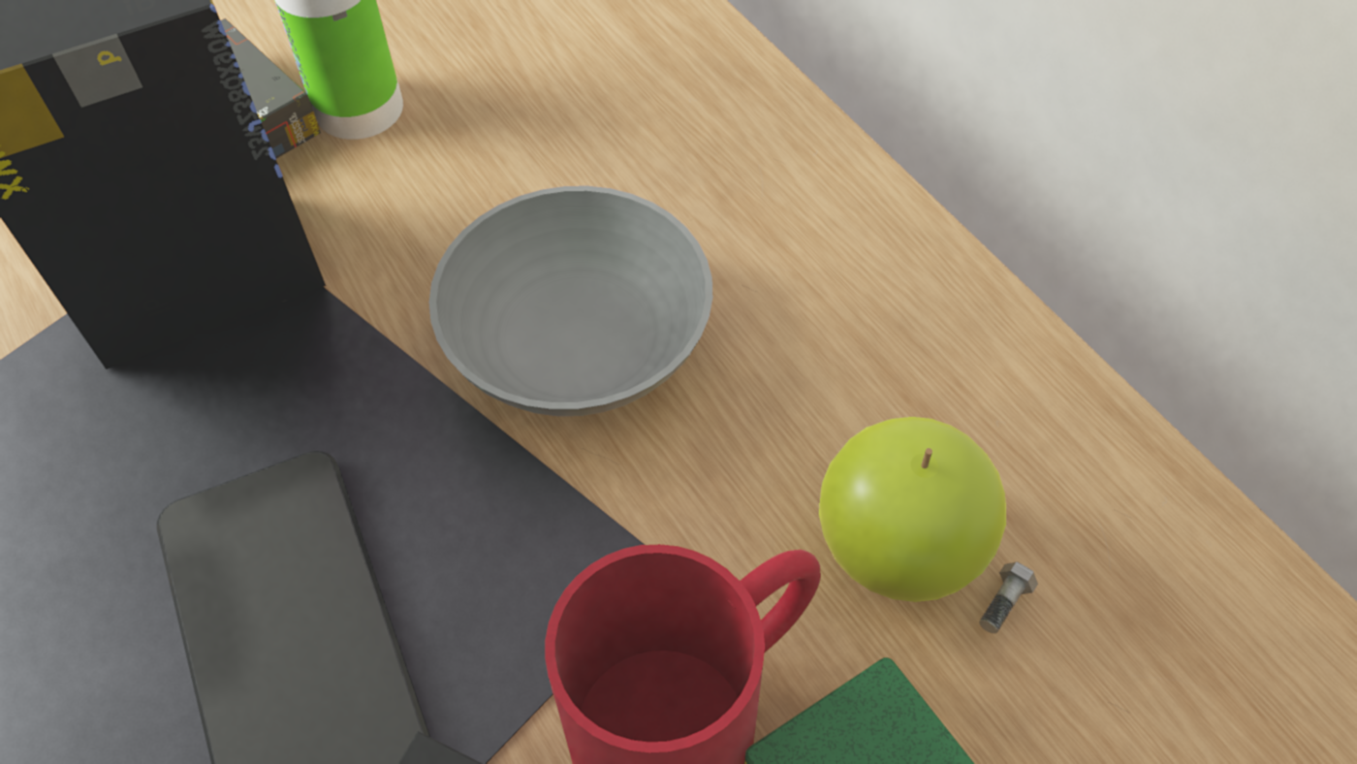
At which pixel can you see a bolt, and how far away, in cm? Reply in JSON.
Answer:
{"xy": [1008, 594], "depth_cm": 46.5}

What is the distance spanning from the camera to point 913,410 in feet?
1.719

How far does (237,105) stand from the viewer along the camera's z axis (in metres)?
0.468

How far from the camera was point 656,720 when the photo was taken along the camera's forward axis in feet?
1.462

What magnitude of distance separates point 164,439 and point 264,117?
168 mm

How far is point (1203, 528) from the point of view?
49.1 cm

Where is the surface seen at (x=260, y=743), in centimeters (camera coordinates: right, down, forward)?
(-14.9, 12.8, 43.7)

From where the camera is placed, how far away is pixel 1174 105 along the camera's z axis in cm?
59.1

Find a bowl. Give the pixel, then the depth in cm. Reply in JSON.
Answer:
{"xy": [571, 300], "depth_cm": 55.4}

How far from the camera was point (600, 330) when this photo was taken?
0.545 meters

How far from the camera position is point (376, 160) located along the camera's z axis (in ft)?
2.002

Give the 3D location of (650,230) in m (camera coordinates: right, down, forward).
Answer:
(-0.012, -0.068, 0.549)

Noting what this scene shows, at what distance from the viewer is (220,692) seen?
1.469ft

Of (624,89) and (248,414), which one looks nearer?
(248,414)

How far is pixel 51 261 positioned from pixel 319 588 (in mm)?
167

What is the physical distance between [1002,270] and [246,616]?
1.170ft

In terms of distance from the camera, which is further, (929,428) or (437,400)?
(437,400)

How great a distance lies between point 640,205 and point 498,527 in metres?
0.157
